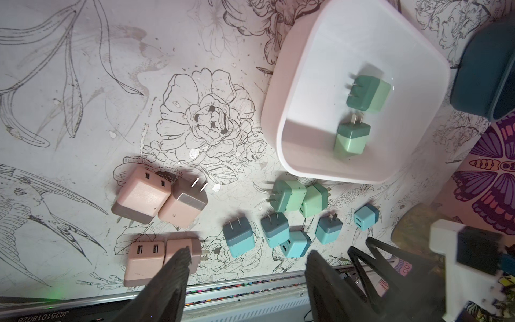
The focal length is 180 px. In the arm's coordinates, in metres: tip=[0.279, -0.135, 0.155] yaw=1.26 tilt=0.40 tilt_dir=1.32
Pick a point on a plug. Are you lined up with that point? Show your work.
Plug: pixel (145, 191)
Going straight down, the gripper lands at: (201, 151)
Gap right in the image ≈ -0.062 m
Gap up in the image ≈ -0.021 m
Image right, in the arm's axes = (cos(yaw), sin(yaw)) = (cos(1.26), sin(1.26)) = (0.306, 0.952)
Image up, in the arm's axes = (-sin(yaw), cos(yaw)) = (-0.952, 0.306)
Move = gap right * image right + gap up * image up = -0.062 * (0.306, 0.952) + (-0.021) * (-0.952, 0.306) = (0.001, -0.065) m
Target = tip + move = (0.279, -0.135) + (0.001, -0.065) = (0.280, -0.200) m
Distance to move = sqrt(0.001^2 + (-0.065)^2) = 0.065 m
Lined up (within 0.02 m)? 0.065 >= 0.02, so no
